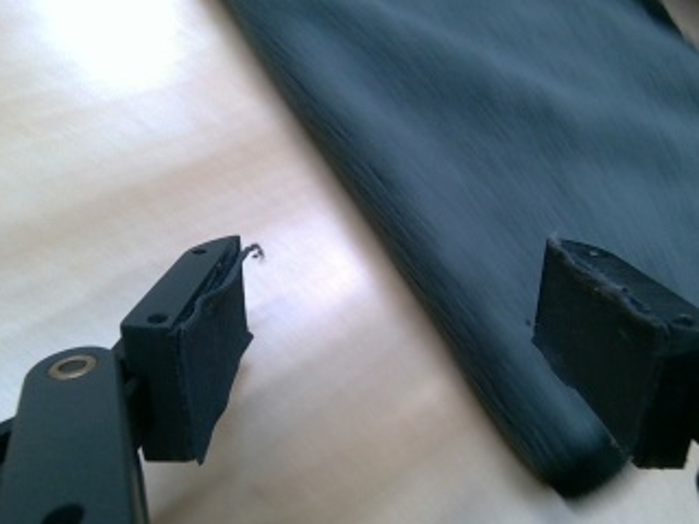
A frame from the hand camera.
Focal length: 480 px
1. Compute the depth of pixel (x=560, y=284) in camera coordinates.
That's 0.088 m.
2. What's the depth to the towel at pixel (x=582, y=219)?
0.158 m.
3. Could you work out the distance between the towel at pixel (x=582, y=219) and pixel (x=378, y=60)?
Around 0.088 m.
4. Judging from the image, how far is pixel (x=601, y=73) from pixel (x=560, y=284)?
About 0.151 m apart.
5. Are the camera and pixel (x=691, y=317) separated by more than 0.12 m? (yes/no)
no
